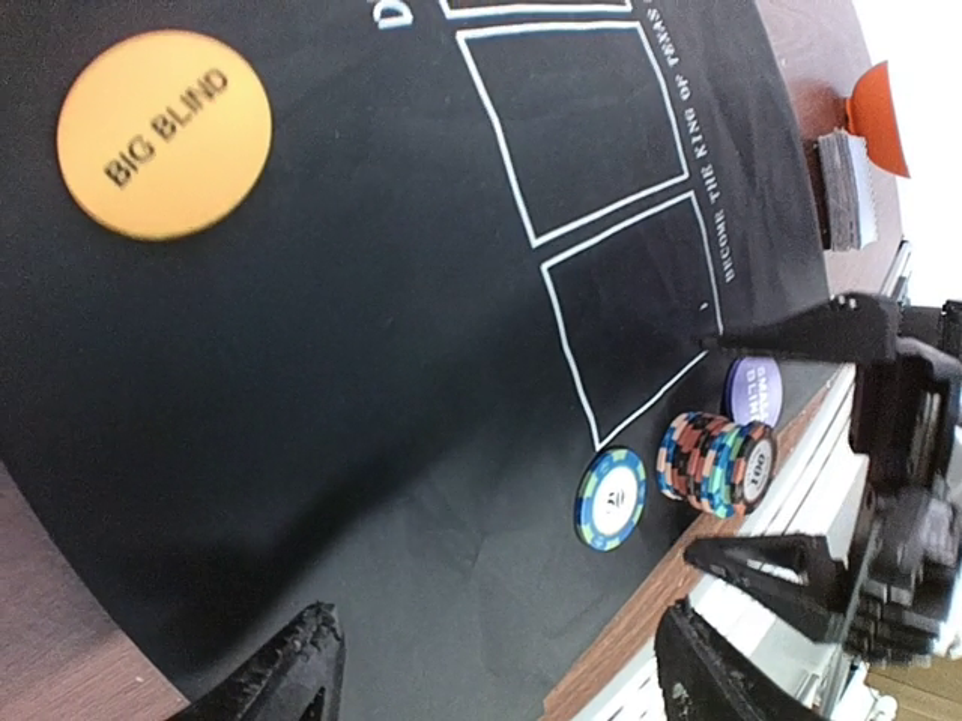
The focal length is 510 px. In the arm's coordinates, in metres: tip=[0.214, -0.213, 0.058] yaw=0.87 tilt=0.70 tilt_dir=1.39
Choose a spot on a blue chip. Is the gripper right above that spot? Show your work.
Blue chip: at (609, 503)
Where the gripper would land: (401, 552)
Gap right in the picture ≈ 0.086 m
Gap up in the picture ≈ -0.006 m (measured parallel to the ground, though from here the point appears above the landing spot)
Picture right, in the arm's axes = (cos(yaw), sin(yaw)) = (cos(0.87), sin(0.87)) = (0.645, 0.764)
Picture up, in the arm's axes = (-sin(yaw), cos(yaw)) = (-0.764, 0.645)
Move = gap right × picture right + gap up × picture up = 0.086 × (0.645, 0.764) + (-0.006) × (-0.764, 0.645) = (0.060, 0.062) m
Target = tip + move = (0.214, -0.213) + (0.060, 0.062) = (0.274, -0.151) m
Distance to move = √(0.060² + 0.062²) = 0.086 m
Lined up (within 0.02 m)? 0.086 ≥ 0.02, so no
